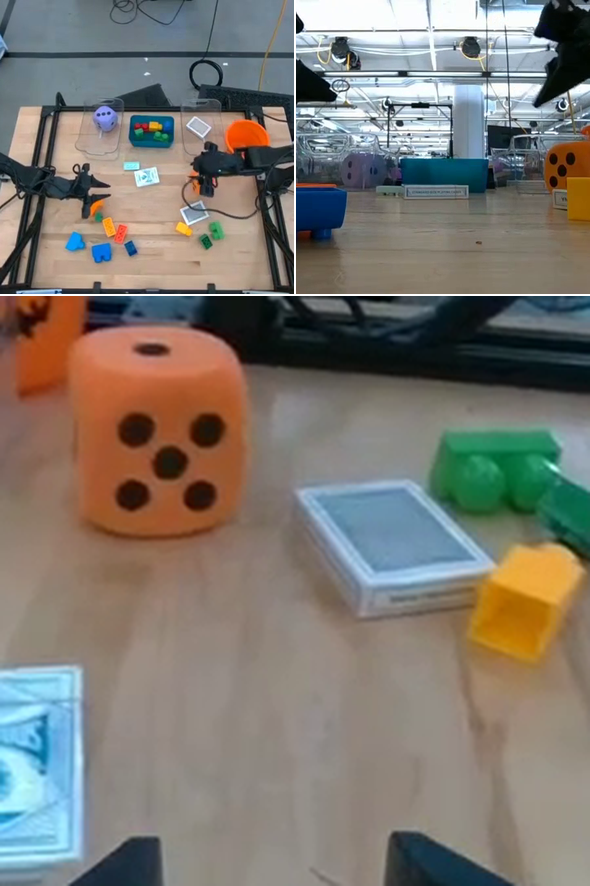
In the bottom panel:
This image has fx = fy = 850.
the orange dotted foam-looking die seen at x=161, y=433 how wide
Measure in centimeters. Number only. 8.0
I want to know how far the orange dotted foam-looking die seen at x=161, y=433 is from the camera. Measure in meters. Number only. 0.385
